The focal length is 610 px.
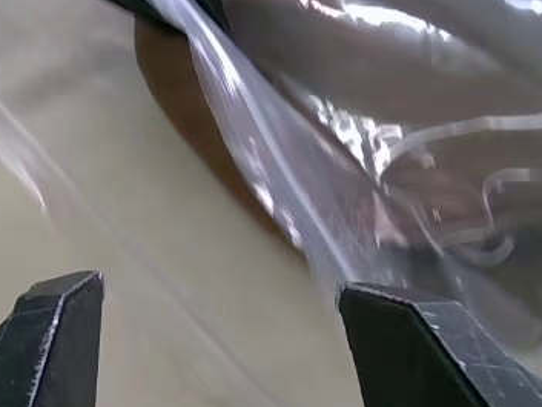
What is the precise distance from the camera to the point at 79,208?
0.577ft

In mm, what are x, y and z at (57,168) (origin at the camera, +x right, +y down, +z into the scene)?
(-66, -11, 182)

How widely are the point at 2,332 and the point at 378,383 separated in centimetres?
5.6

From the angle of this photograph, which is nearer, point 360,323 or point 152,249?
point 360,323

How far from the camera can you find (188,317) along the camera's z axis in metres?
0.162

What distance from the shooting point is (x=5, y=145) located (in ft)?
0.601

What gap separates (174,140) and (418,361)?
0.427ft

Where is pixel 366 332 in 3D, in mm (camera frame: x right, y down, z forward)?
(15, 20, 98)

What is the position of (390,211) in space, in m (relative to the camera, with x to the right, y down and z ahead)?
(0.036, 0.003, 0.194)

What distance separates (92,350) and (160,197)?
87 millimetres

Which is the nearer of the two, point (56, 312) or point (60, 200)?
point (56, 312)

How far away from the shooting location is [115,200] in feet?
0.585

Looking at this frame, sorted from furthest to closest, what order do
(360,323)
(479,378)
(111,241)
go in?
1. (111,241)
2. (360,323)
3. (479,378)

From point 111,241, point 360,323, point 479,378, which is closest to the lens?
point 479,378

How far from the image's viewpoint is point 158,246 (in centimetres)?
17.2

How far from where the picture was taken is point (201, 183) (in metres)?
0.185

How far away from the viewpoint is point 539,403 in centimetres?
6.8

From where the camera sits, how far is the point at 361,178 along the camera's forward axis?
197 millimetres

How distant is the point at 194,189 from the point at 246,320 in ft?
0.145

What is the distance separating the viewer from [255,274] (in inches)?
6.77

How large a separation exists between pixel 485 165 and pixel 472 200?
0.016 m

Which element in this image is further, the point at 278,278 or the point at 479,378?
the point at 278,278
